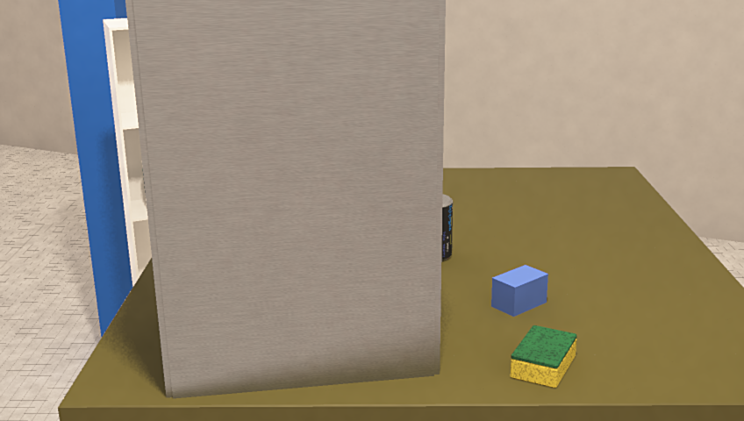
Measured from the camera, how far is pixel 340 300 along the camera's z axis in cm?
117.5

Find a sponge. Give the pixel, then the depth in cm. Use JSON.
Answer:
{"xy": [543, 356], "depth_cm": 121.0}

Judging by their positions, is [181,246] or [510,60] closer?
[181,246]

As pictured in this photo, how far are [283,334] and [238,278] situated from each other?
101mm

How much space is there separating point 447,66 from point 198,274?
348.3 cm

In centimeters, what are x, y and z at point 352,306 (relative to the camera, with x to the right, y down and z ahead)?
(-2.6, 12.7, 118.0)

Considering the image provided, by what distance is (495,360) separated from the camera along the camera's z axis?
127.2 cm

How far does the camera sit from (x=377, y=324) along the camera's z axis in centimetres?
119.5

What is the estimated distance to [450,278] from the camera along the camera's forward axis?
5.056ft

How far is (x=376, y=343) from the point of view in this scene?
47.41 inches

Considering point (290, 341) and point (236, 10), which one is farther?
point (290, 341)

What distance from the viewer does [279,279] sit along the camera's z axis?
1152mm

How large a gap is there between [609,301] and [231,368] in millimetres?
632

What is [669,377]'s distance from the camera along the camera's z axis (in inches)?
48.16

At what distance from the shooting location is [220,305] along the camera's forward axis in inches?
45.37

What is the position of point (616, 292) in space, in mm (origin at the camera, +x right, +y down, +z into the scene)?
(404, 136, 1480)

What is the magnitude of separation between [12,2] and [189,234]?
16.321 feet

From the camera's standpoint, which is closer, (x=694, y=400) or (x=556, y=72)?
(x=694, y=400)
